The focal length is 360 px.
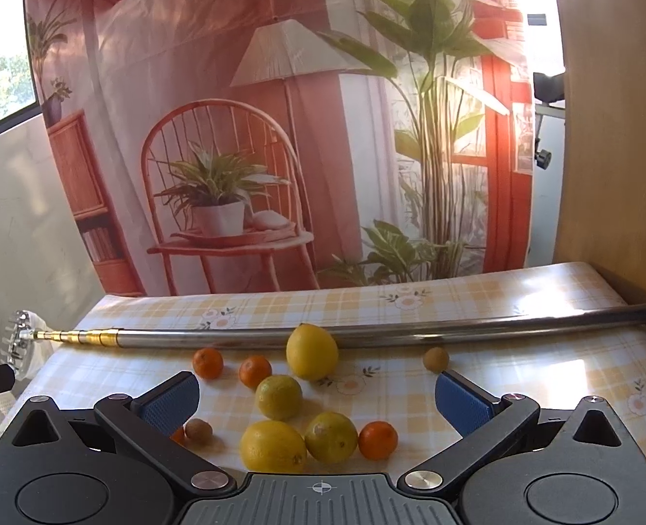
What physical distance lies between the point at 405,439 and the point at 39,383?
544mm

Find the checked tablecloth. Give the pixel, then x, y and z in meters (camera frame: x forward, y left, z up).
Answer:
(553,387), at (0.309, -0.242, -0.125)

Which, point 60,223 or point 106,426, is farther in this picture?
point 60,223

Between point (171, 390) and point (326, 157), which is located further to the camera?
point (326, 157)

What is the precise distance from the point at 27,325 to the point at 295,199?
2.113ft

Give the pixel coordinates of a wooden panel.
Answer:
[636,143]

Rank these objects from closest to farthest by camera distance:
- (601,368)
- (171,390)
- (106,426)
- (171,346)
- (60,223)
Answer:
(106,426)
(171,390)
(601,368)
(171,346)
(60,223)

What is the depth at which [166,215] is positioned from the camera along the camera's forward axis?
33.98 inches

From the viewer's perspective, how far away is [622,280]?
0.457 m

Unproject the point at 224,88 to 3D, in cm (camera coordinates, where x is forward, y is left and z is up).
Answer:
(68.2, 20.3, 36.6)

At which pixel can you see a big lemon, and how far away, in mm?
(311, 353), 365 mm

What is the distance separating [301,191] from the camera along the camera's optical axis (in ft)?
2.569

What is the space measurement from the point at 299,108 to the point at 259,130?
0.099m

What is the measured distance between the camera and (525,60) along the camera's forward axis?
1.769 feet

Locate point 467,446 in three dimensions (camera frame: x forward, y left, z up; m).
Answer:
(0.065, -0.030, -0.038)

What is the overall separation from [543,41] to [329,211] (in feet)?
2.288

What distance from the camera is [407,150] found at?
69.0cm

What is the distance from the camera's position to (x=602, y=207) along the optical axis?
0.457 m

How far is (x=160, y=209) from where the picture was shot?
85.6 cm

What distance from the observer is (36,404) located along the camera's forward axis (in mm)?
68
